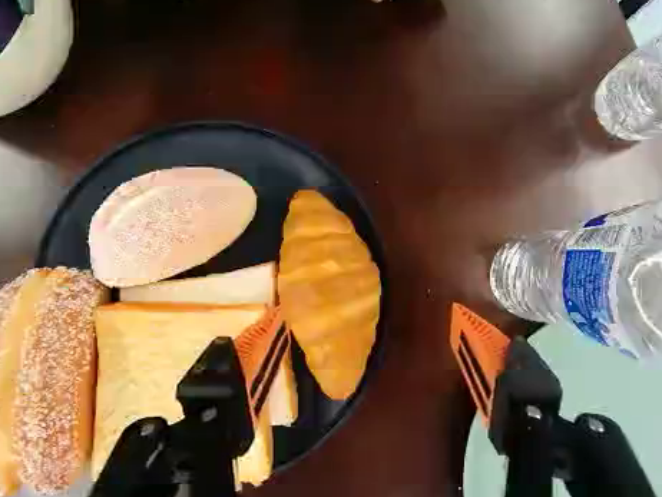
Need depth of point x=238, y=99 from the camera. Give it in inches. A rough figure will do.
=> 11 in
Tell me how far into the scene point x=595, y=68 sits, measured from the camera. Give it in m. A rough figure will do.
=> 0.25 m
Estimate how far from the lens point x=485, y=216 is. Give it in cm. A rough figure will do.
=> 25 cm
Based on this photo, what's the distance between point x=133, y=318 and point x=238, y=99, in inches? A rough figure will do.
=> 7 in
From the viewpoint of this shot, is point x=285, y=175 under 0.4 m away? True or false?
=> True
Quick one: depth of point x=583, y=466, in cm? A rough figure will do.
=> 10 cm
